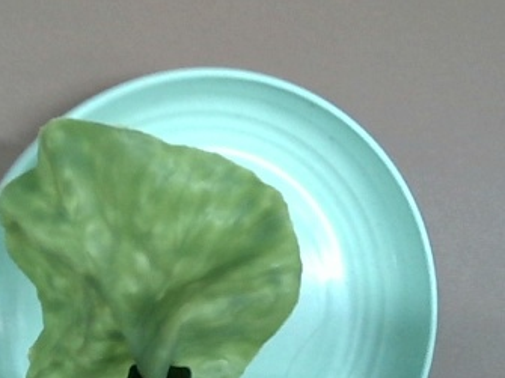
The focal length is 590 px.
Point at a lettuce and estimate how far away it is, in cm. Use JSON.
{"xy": [156, 247], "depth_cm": 15.1}
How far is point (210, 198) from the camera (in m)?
0.153
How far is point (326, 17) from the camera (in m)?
0.281
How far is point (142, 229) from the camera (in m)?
0.151
